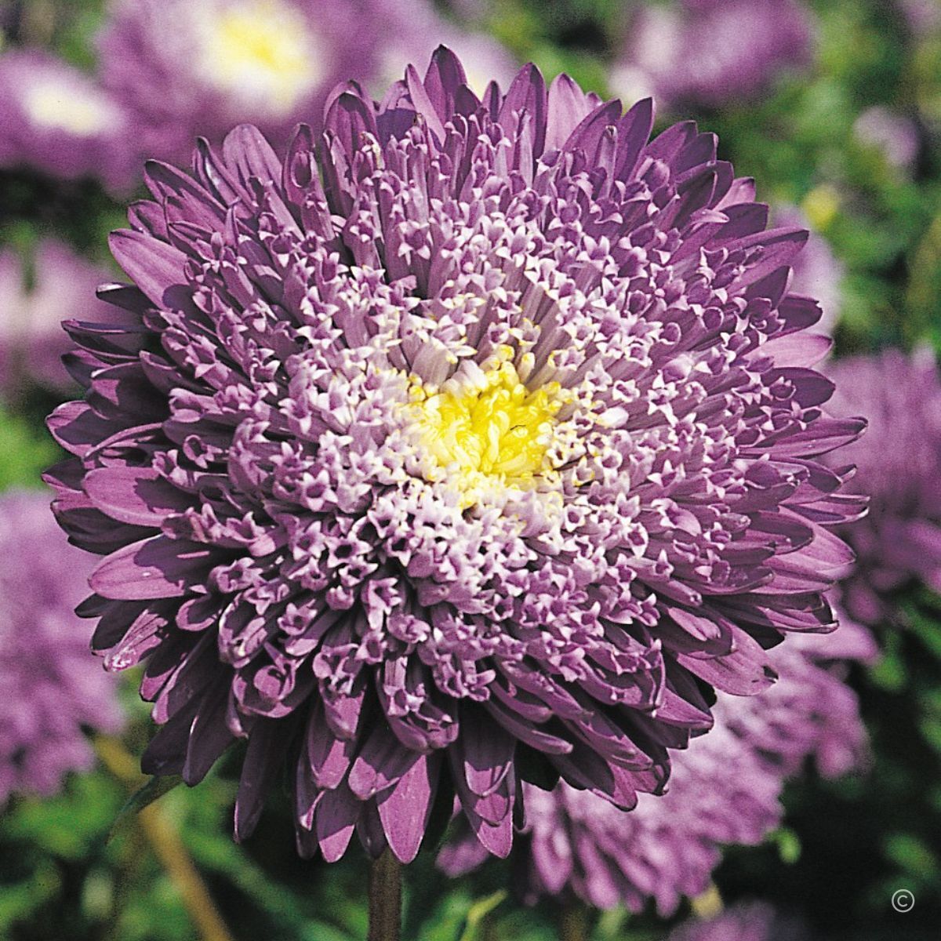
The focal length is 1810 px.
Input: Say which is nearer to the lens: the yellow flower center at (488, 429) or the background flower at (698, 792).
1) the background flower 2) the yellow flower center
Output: 2
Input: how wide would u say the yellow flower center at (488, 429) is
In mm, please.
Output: 18 mm.
